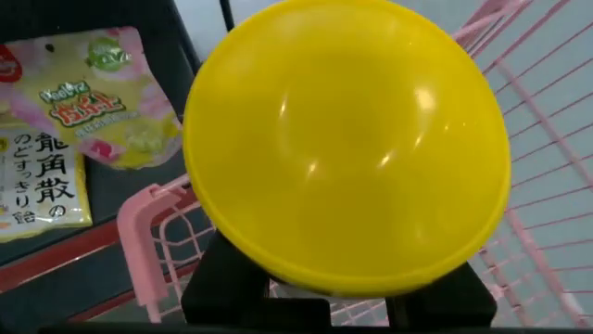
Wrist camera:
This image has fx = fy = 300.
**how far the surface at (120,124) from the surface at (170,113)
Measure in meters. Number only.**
0.062

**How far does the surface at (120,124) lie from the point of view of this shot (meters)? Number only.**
0.389

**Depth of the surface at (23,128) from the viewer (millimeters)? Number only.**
456

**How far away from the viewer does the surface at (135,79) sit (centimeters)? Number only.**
33.9

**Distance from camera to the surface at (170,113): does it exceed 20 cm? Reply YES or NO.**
YES

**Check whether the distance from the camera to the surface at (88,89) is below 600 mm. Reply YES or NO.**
YES

